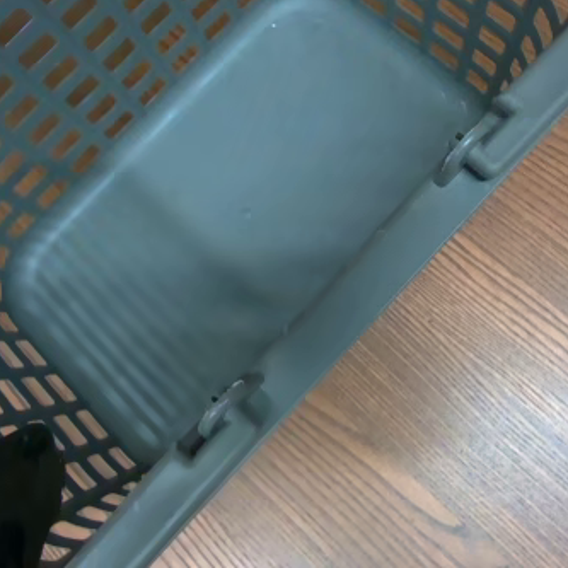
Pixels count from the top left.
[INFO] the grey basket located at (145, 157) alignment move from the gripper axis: Left 6.1 inches; down 1.9 inches
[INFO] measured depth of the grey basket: 17.7 inches
